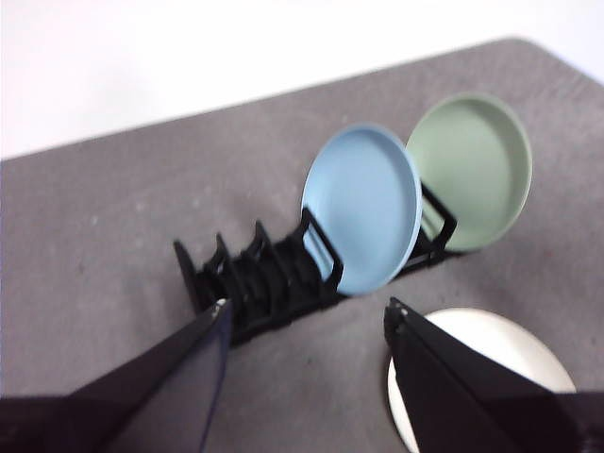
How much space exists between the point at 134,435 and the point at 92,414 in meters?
0.014

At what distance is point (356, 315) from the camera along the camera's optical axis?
54.4cm

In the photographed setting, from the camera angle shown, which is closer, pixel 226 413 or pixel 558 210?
pixel 226 413

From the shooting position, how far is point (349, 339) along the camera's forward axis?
1.710 feet

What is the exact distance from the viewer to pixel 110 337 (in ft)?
1.676

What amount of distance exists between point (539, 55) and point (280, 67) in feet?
2.082

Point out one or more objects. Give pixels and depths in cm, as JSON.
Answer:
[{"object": "plate rack", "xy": [275, 277], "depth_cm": 55.2}, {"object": "pale green plate", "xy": [472, 170], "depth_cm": 57.1}, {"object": "counter", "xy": [95, 227], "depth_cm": 62.3}, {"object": "light blue plate", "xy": [363, 210], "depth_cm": 54.1}, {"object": "yellow plate", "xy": [491, 343], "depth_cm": 51.5}]

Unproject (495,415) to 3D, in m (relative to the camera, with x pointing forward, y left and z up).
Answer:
(0.072, -0.031, -0.031)

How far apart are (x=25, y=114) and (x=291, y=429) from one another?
62.5 centimetres

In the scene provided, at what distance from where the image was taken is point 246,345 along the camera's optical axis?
510 mm

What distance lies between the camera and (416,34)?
3.046 ft

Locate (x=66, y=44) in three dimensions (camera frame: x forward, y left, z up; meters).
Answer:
(0.637, 0.360, 0.271)

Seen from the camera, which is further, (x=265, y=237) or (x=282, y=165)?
(x=282, y=165)

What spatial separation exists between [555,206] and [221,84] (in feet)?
2.016

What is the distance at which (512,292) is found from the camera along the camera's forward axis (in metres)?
0.576

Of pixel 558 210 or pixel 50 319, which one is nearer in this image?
pixel 50 319

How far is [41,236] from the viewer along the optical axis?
608mm

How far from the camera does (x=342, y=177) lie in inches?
22.40
